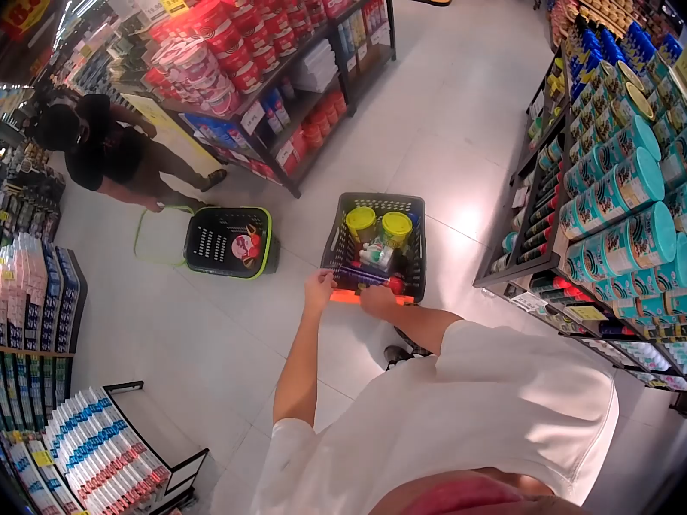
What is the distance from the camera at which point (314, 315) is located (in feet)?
1.871

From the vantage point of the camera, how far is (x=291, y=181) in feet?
5.006

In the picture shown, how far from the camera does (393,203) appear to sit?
46.75 inches

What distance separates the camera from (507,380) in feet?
0.686

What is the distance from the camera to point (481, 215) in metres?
1.493

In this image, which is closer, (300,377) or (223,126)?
(300,377)

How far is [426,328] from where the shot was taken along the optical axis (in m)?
0.513

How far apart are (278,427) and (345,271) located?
832 millimetres

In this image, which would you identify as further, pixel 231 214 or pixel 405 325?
pixel 231 214

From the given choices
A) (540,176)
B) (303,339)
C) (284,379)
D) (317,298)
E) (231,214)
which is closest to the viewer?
(284,379)

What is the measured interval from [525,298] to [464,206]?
724mm

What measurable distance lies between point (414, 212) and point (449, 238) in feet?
1.586

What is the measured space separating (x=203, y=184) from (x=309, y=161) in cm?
87.0

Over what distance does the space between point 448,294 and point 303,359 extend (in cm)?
116.0

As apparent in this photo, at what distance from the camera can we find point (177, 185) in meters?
1.486

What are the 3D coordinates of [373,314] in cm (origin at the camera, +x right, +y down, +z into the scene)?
(7.3, 14.2, 64.8)

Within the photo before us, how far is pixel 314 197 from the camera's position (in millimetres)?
1811

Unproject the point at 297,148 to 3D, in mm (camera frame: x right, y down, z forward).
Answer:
(-284, -683, 1549)

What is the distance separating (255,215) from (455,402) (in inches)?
52.23

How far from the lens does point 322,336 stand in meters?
1.522

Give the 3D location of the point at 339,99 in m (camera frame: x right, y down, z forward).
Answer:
(-0.020, -1.036, 1.531)

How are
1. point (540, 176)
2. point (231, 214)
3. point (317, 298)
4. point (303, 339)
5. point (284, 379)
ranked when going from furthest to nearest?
point (231, 214)
point (540, 176)
point (317, 298)
point (303, 339)
point (284, 379)

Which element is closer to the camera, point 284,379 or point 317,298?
point 284,379
